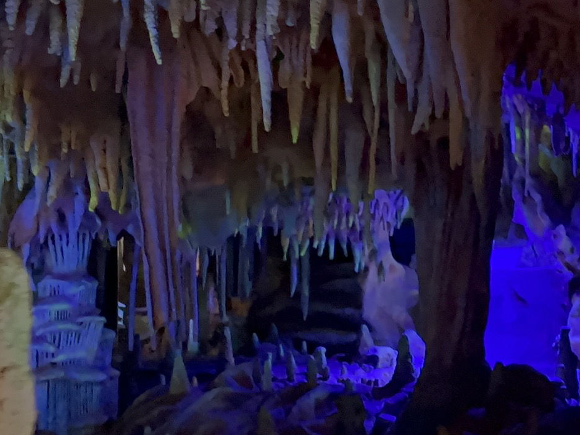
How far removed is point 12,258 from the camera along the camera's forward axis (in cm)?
237

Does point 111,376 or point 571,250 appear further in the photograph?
point 571,250

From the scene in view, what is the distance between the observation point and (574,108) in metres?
9.91

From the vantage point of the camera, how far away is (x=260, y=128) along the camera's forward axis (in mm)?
9261

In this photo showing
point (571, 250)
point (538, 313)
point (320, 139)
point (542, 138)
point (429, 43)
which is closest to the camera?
point (429, 43)

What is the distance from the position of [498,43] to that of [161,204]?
11.0ft

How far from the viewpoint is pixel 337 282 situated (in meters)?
18.8

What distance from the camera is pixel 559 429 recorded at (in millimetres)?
8181

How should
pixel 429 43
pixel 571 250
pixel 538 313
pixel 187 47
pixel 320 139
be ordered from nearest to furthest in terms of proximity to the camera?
pixel 429 43, pixel 187 47, pixel 320 139, pixel 571 250, pixel 538 313

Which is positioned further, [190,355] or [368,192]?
[190,355]

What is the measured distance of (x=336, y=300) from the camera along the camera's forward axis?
1856cm

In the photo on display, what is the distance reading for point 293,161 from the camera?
9861 millimetres

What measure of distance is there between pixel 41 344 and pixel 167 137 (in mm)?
6215

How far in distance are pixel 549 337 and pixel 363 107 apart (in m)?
12.7

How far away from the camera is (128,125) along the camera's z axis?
8.01 m

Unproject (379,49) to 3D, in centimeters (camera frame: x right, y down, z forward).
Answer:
(78, -147, 659)

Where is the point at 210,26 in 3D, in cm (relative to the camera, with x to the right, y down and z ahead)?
(-62, -150, 586)

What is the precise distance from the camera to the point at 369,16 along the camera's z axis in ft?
19.7

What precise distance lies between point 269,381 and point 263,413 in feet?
13.4

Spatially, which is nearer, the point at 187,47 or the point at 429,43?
the point at 429,43

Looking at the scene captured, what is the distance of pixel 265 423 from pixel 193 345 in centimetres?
826

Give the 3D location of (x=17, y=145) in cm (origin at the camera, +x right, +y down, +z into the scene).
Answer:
(-279, -74, 763)

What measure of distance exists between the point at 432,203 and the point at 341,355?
362 inches
